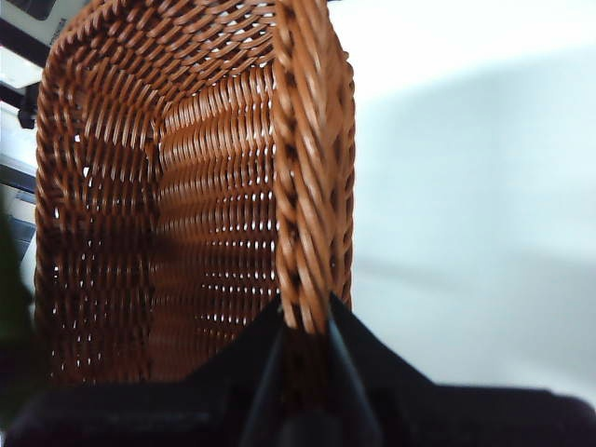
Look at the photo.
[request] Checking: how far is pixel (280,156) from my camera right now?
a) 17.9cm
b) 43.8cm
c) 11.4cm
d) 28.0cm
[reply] c
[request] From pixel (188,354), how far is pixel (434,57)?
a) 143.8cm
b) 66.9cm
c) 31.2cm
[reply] c
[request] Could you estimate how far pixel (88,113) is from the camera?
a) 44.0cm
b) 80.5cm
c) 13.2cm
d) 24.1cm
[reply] d
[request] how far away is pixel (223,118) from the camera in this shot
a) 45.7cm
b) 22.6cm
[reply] b
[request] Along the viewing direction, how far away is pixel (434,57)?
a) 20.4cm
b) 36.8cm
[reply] b
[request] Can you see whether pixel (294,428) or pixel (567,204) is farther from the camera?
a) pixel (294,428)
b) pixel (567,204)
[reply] b
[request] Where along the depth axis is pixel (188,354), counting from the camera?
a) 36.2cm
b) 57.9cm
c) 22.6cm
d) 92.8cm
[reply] c
